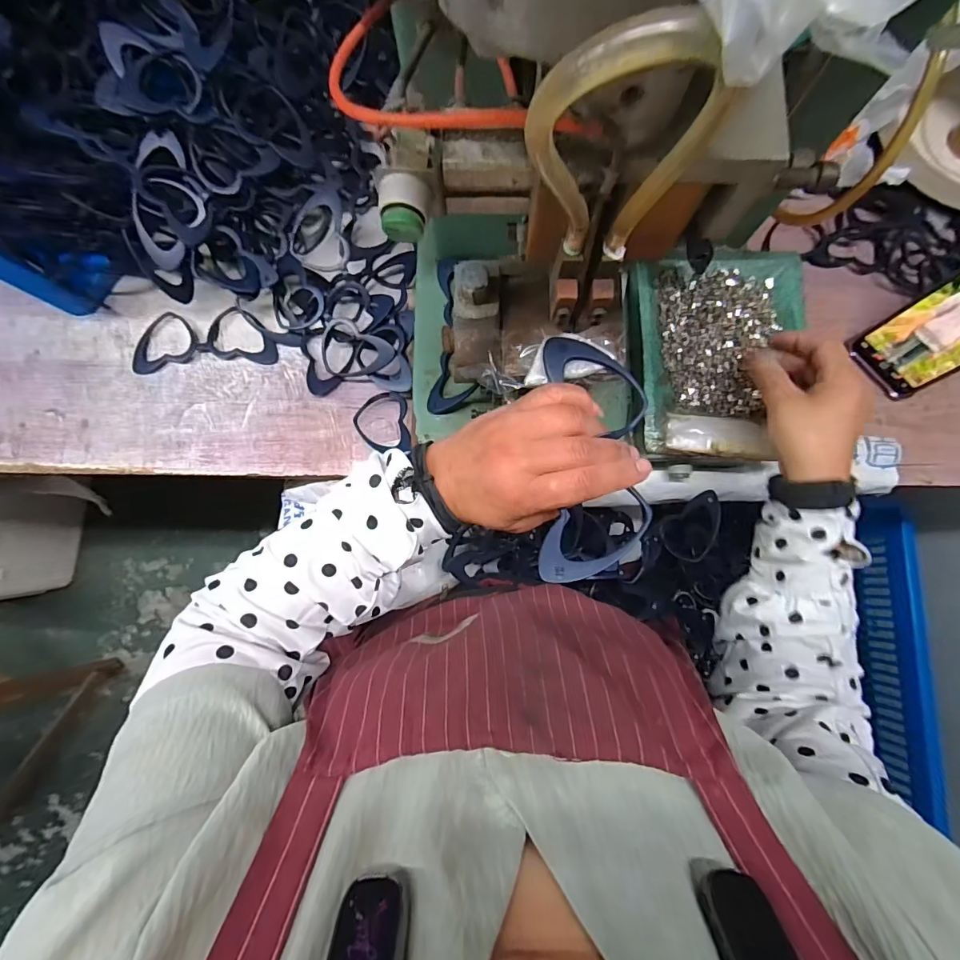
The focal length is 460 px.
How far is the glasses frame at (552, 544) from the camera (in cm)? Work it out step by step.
Endpoints: (573, 336), (570, 584)
True size ≈ 14.7 cm
Apparent size = √((573 - 570)² + (584 - 336)²) = 248 px
Depth = focal length · true size / apparent size = 460 · 14.7 / 248 = 27.3 cm
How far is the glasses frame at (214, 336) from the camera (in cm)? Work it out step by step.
Endpoints: (132, 354), (279, 343)
True size ≈ 15.6 cm
Apparent size = √((279 - 132)² + (354 - 343)²) = 147 px
Depth = focal length · true size / apparent size = 460 · 15.6 / 147 = 48.8 cm
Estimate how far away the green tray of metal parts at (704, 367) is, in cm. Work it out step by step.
Endpoints: (721, 249), (721, 459)
True size ≈ 19.0 cm
Apparent size = 459 - 249 = 210 px
Depth = focal length · true size / apparent size = 460 · 19.0 / 210 = 41.6 cm
